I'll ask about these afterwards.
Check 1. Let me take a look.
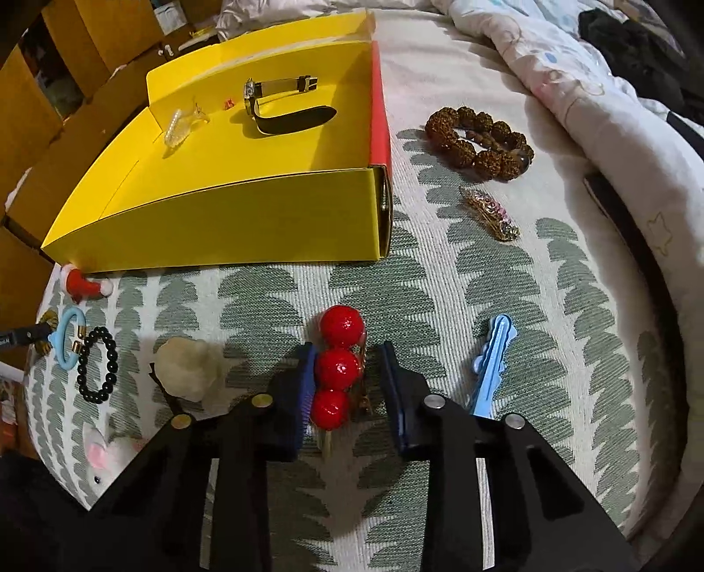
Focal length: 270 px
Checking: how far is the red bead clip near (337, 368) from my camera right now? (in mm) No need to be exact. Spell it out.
one hundred four millimetres
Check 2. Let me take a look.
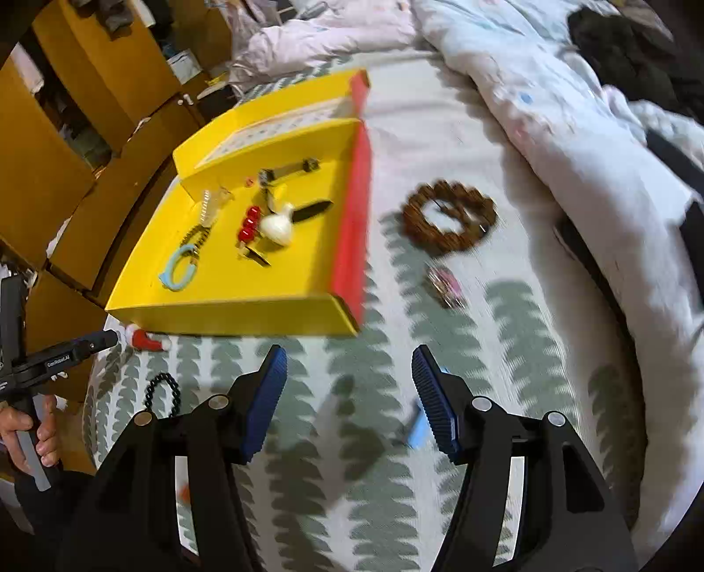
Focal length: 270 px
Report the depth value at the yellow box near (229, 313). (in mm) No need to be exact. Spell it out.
one hundred ninety-three millimetres
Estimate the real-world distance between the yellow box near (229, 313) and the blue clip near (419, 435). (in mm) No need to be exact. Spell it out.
one hundred fifty-nine millimetres
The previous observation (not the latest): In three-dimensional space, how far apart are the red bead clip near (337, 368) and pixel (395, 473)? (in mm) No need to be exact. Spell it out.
fifty-eight millimetres
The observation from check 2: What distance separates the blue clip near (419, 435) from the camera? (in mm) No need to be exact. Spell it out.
one hundred forty-seven millimetres
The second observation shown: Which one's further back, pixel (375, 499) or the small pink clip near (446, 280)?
the small pink clip near (446, 280)
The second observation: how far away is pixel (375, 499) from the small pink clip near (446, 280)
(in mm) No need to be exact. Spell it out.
one hundred seventy-one millimetres
